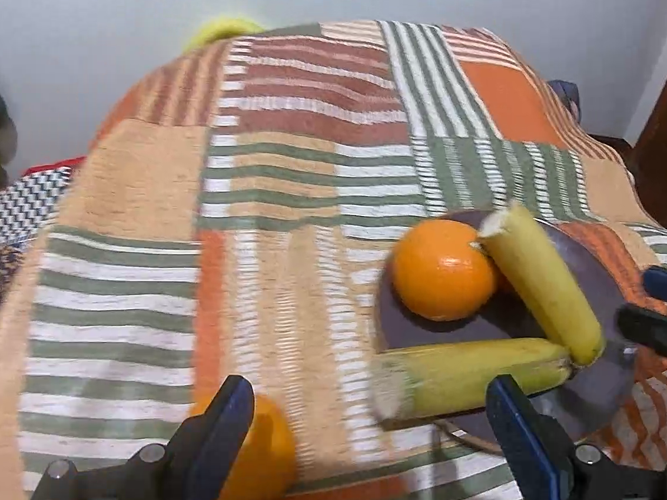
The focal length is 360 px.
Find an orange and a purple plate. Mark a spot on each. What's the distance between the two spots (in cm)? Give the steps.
Orange: at (444, 278), depth: about 20.4 cm
Purple plate: at (591, 397), depth: about 19.4 cm
Difference across the image: about 12.6 cm
Depth difference = 20.4 - 19.4 = 1.0 cm
Distance = sqrt(difference across the image^2 + depth difference^2) = sqrt(12.6^2 + 1.0^2) = 12.6 cm
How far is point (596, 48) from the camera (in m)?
1.165
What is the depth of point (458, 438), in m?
0.189
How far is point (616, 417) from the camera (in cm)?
18.7
